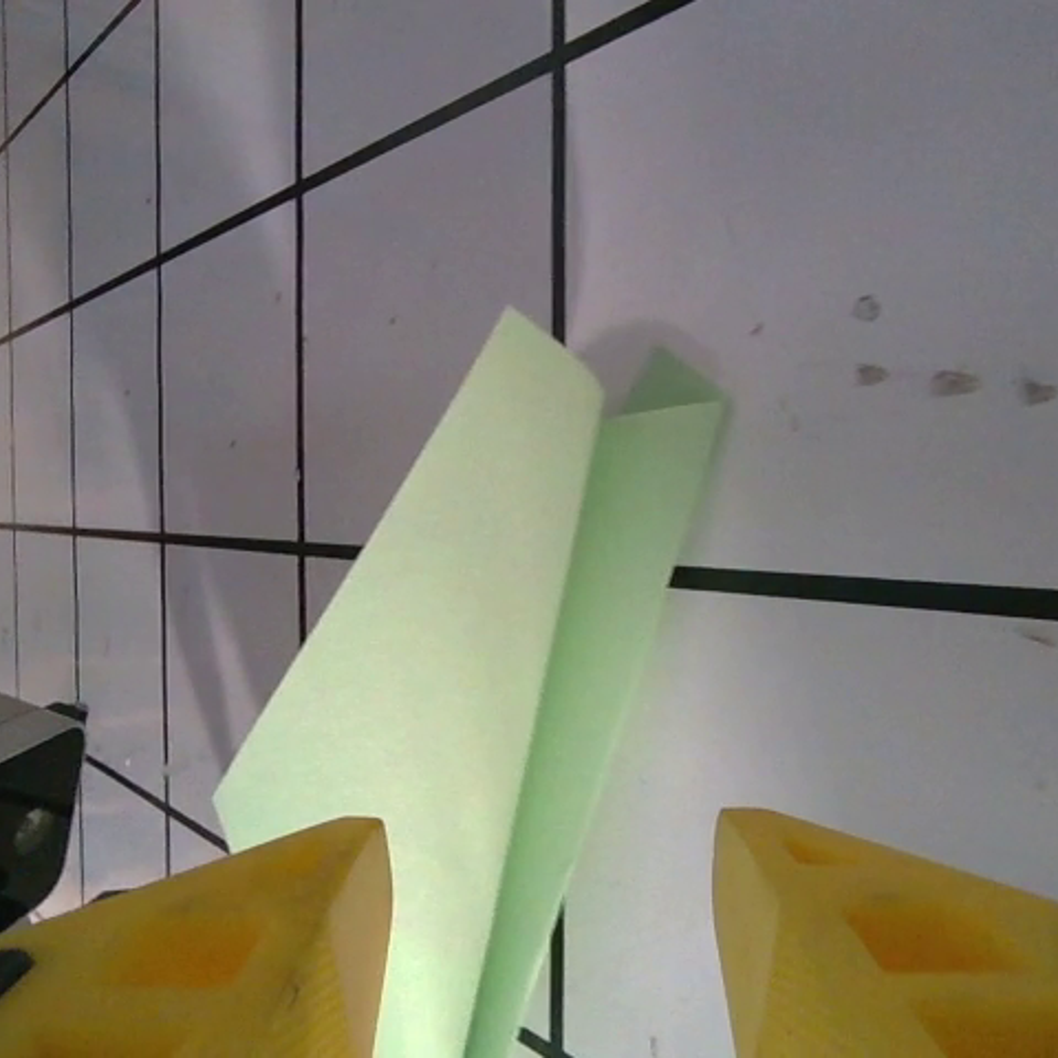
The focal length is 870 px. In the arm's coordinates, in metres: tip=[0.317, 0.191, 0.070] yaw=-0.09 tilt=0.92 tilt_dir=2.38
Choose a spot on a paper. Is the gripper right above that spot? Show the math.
Paper: at (488, 730)
Going straight down, the gripper lands at: (821, 769)
Error right in the picture ≈ -0.047 m
Error up in the picture ≈ 0.005 m
Picture right, in the arm's axes = (cos(yaw), sin(yaw)) = (cos(-0.09), sin(-0.09)) = (0.996, -0.090)
Picture up, in the arm's axes = (-sin(yaw), cos(yaw)) = (0.090, 0.996)
Move = error right × picture right + error up × picture up = -0.047 × (0.996, -0.090) + 0.005 × (0.090, 0.996) = (-0.046, 0.009) m
New position = tip + move = (0.317, 0.191) + (-0.046, 0.009) = (0.271, 0.200) m
Length of the move = √((-0.046)² + 0.009²) = 0.047 m
Lined up (within 0.02 m)? 0.047 ≥ 0.02, so no
